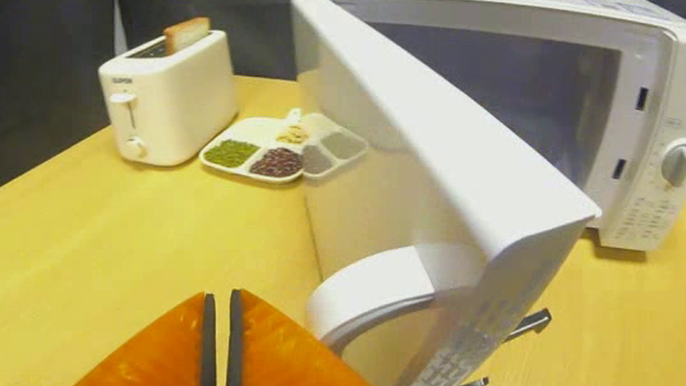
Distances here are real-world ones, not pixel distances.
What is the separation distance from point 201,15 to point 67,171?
534 millimetres

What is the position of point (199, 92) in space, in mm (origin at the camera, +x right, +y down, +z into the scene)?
(-194, -157, 533)

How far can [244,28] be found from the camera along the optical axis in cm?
81.0

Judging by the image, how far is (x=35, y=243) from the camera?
14.77 inches

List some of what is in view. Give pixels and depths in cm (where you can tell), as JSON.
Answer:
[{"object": "table", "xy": [114, 258], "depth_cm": 37.2}, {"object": "microwave door", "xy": [432, 166]}, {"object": "toaster", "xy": [166, 96], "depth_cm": 46.6}]

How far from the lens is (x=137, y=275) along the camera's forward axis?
355mm

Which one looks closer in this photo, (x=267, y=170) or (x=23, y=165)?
(x=267, y=170)

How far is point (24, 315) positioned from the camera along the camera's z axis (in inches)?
11.32

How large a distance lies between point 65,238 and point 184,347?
0.39m

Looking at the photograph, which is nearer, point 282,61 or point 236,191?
point 236,191

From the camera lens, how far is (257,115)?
27.07 inches

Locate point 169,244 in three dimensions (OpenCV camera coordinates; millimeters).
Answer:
(-172, 65, 398)

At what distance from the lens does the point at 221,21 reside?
0.81m

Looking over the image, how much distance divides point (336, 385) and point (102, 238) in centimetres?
39.4

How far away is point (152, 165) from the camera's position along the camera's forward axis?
529 mm

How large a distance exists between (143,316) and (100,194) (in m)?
0.24

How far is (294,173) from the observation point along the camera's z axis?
1.668ft

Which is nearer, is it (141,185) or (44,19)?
(141,185)
